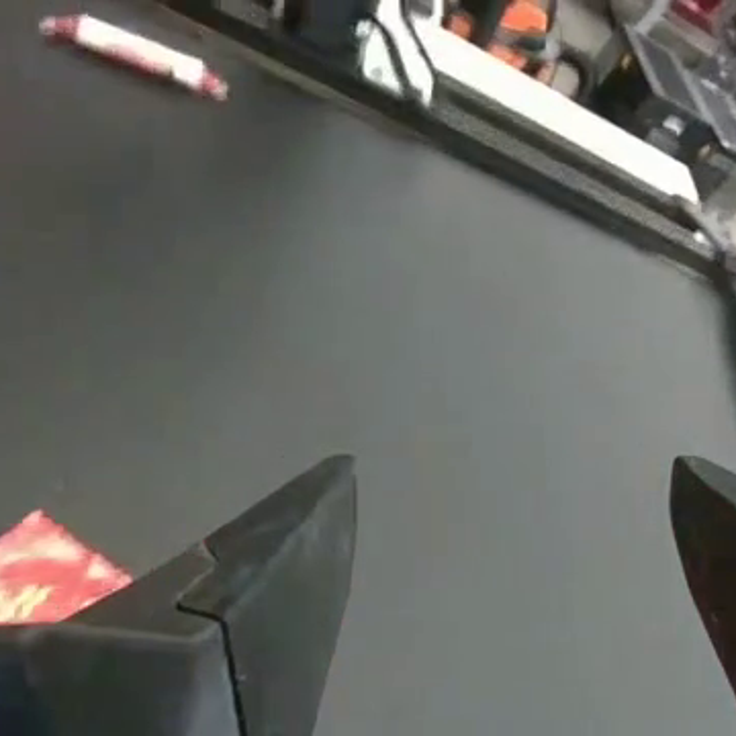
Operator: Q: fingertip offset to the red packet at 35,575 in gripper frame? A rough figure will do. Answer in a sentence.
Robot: Reaching the red packet at 35,575 means the fingers travel 138 millimetres to the left, 73 millimetres down and 68 millimetres forward.
